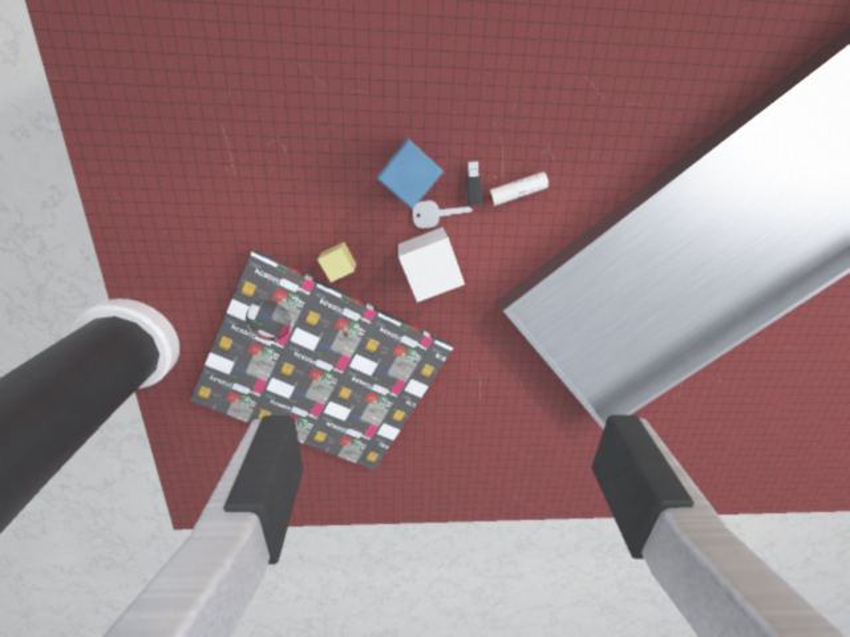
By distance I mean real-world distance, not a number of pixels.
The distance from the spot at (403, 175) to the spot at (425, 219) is 6.5 cm.
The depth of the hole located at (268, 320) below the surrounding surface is 0.8 cm.
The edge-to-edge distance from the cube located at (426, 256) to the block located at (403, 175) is 3.3 cm.
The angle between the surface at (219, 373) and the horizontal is 0 deg.
